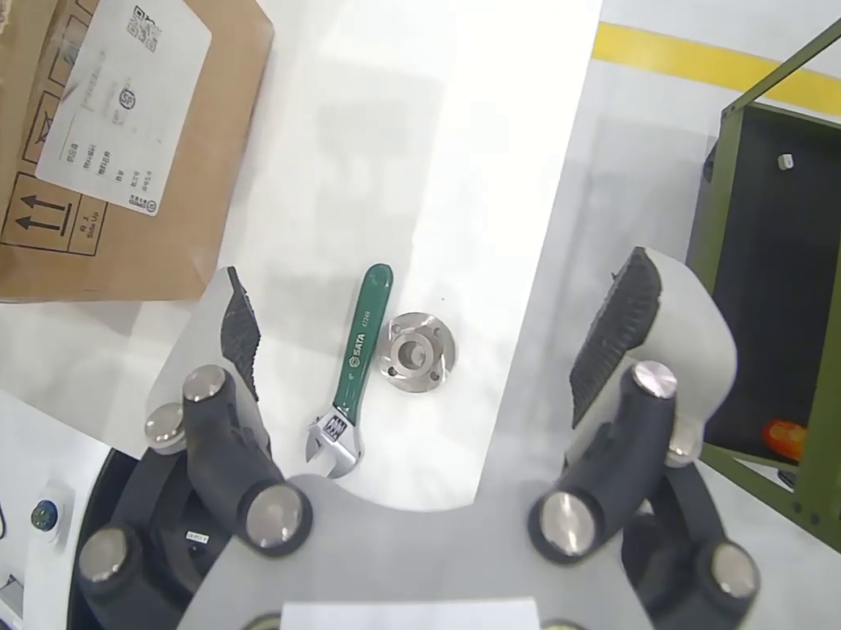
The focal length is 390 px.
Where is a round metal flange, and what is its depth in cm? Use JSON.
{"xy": [416, 353], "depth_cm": 26.3}
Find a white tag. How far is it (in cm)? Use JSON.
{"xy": [119, 119], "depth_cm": 20.7}
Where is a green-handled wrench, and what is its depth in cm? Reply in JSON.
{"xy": [334, 433], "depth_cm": 27.5}
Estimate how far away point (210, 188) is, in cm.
29.0
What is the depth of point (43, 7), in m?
0.146
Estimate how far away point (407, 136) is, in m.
0.299
